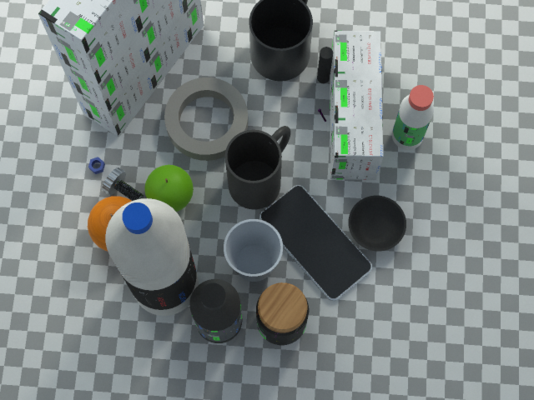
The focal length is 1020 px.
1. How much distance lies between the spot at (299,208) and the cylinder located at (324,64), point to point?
20cm
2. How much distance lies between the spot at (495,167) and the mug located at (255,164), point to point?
33cm
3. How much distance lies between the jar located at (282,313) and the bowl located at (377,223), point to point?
21cm
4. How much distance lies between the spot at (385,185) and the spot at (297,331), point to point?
26cm
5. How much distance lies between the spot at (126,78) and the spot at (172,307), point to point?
30cm
